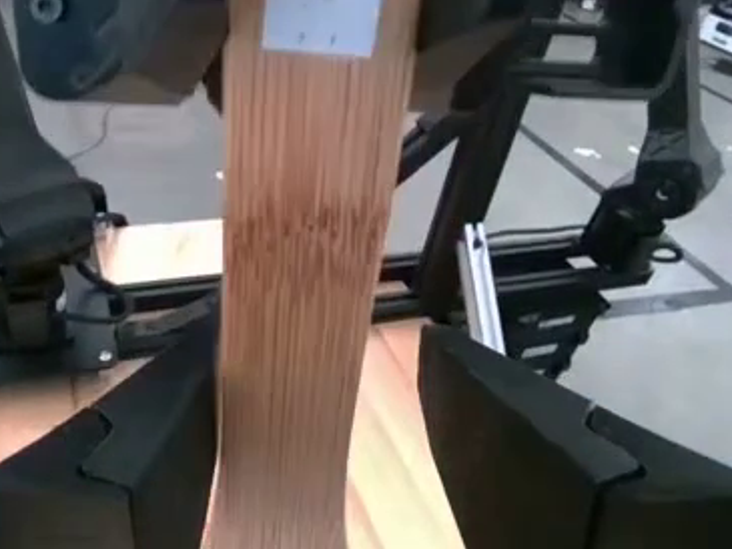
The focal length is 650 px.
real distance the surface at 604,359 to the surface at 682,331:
37 centimetres.
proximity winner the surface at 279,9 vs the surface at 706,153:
The surface at 279,9.
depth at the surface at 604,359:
200 centimetres.
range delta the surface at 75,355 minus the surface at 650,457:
41 centimetres.
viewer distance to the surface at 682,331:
220 centimetres.
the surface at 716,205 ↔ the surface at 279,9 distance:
332 centimetres.
